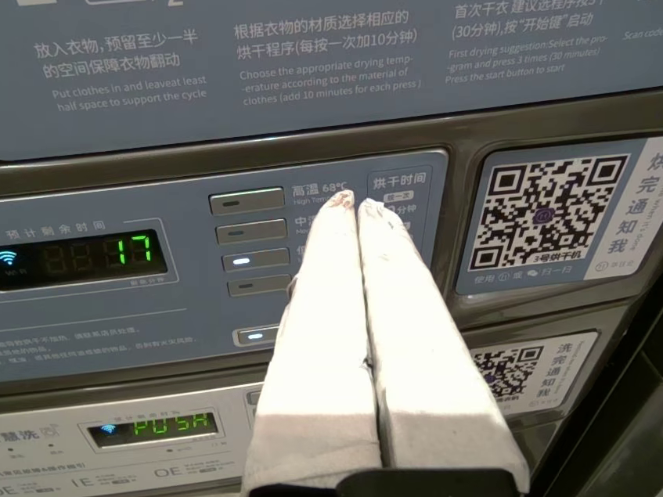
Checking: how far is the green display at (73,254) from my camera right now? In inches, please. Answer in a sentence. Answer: The estimated depth of the green display at (73,254) from the camera is 9.4 in.
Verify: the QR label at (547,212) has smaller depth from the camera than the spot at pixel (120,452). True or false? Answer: True
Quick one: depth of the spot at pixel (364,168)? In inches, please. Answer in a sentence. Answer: The estimated depth of the spot at pixel (364,168) from the camera is 9.1 in.
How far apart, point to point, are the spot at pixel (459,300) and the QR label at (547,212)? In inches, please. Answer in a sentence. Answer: The direct distance between the spot at pixel (459,300) and the QR label at (547,212) works out to 2.8 in.
